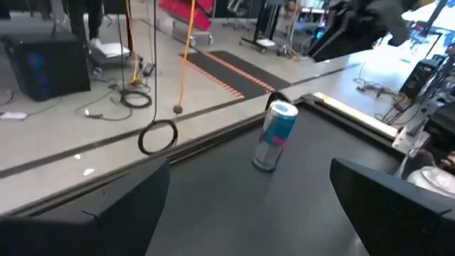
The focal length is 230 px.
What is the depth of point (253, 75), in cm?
331.5
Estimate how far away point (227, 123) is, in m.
2.197
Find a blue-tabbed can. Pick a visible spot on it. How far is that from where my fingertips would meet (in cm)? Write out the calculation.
Where the fingertips would meet: at (250, 170), depth ≈ 11.0 cm
Blue-tabbed can: at (283, 111), depth ≈ 41.3 cm
Ahead = object depth - fingertip depth = 41.3 - 11.0 = 30.3 cm
Right of the fingertips ≈ 8.7 cm
Down from the fingertips ≈ -5.3 cm
Straight-line distance = √(ahead² + right² + down²) = √(30.3² + 8.7² + (-5.3)²) = 32.0 cm
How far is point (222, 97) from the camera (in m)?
2.614
